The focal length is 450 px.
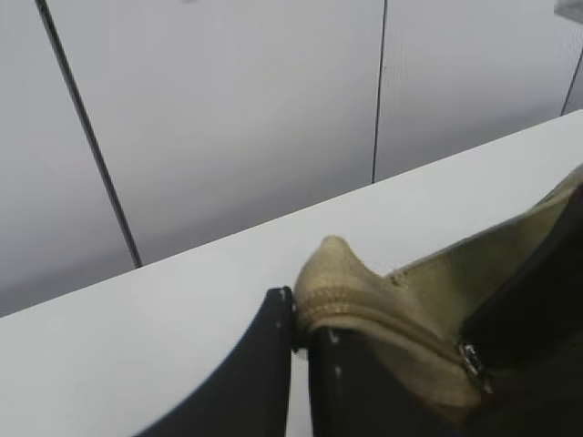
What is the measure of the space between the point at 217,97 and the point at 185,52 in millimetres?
61

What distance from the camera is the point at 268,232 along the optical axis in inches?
19.79

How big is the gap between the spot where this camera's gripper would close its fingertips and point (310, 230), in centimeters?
38.0

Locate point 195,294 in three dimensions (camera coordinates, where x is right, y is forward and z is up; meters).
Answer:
(-0.094, 0.437, -0.089)

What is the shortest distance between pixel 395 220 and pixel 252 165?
192 mm

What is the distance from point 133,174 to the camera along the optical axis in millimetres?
504

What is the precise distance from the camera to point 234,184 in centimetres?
57.4

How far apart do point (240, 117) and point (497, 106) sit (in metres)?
0.429

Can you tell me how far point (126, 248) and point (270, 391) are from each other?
503 mm

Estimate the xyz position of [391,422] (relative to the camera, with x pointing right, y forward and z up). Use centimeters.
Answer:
(1.4, 6.4, -3.1)

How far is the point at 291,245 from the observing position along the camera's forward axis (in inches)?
19.05

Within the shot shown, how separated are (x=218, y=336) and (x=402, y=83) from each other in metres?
0.406

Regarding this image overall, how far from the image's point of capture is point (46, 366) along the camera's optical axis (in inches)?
15.17

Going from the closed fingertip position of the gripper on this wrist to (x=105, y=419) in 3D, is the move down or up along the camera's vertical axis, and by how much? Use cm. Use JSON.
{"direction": "down", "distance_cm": 13.3}

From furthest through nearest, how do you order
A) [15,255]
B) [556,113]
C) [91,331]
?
[556,113]
[15,255]
[91,331]

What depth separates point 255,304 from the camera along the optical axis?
423mm

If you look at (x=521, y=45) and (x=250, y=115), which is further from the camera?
(x=521, y=45)

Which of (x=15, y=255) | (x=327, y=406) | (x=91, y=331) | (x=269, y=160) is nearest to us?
(x=327, y=406)

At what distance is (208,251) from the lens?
1.591 feet

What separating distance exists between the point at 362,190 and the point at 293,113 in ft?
0.420

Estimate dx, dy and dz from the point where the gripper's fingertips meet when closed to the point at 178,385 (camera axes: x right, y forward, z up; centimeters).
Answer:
(-9.3, 24.3, -11.5)

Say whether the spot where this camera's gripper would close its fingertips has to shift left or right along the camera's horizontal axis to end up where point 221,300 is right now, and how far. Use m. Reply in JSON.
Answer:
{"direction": "left", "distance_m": 0.069}

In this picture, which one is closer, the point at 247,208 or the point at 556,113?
the point at 247,208

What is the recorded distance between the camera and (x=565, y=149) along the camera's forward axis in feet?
1.938

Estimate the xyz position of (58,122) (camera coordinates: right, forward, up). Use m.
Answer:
(-0.223, 0.434, 0.078)

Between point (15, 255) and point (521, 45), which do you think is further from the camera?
point (521, 45)

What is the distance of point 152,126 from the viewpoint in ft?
1.584
